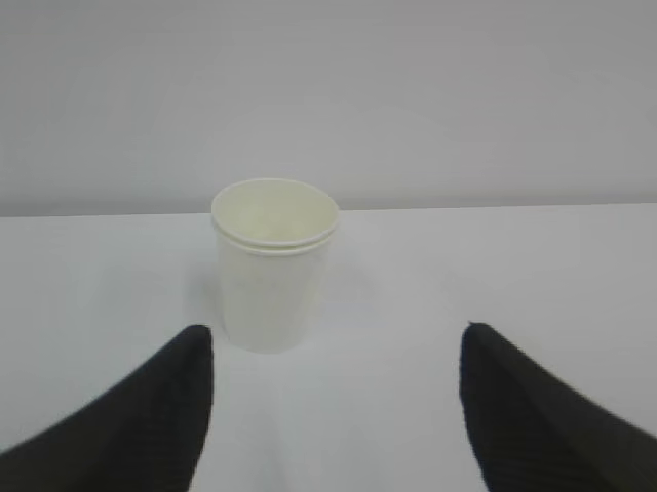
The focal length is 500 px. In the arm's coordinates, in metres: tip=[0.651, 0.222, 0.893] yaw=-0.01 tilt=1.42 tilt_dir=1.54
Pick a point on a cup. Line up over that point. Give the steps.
Cup: pixel (274, 265)
Spot straight below the gripper: below the image
Error right in the image ≈ -0.021 m
Error up in the image ≈ 0.124 m
Image right, in the arm's axes = (cos(yaw), sin(yaw)) = (cos(-0.01), sin(-0.01)) = (1.000, -0.010)
Image up, in the arm's axes = (-sin(yaw), cos(yaw)) = (0.010, 1.000)
Move = error right * image right + error up * image up = -0.021 * (1.000, -0.010) + 0.124 * (0.010, 1.000) = (-0.020, 0.124) m
Goal = tip + move = (0.651, 0.222) + (-0.020, 0.124) = (0.631, 0.346) m
Distance to move = sqrt((-0.020)^2 + 0.124^2) = 0.126 m
Lined up before the move (within 0.02 m)? 0.126 >= 0.02, so no
